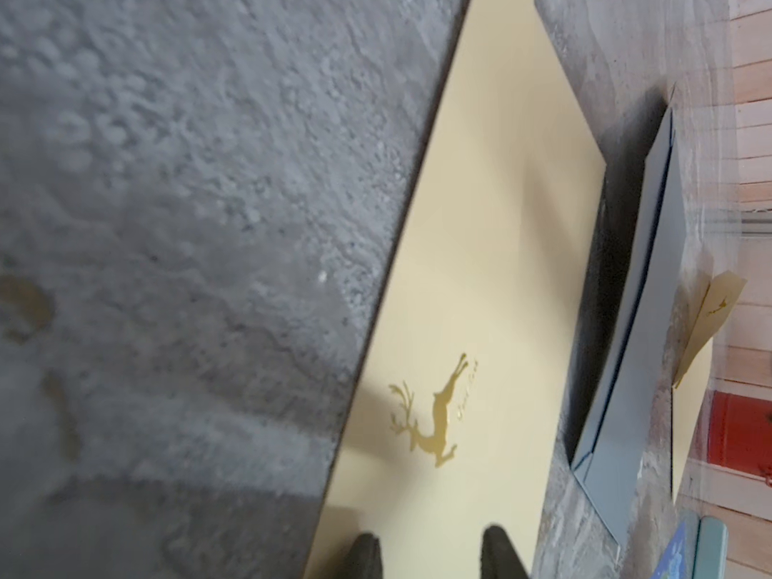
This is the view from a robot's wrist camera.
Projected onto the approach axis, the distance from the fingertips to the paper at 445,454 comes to 2.3 cm.
